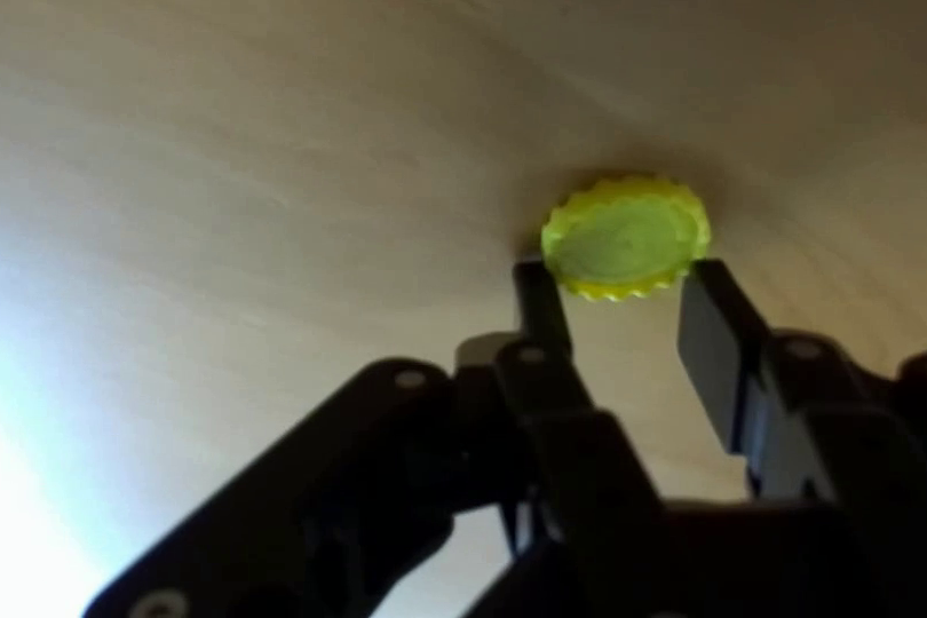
Input: How wide is the yellow disc where the fingers would close on it in centimetres?
Output: 3 cm
Input: Work out how far the yellow disc is from the camera's viewpoint. Report lengths in centimetres.
Output: 16 cm
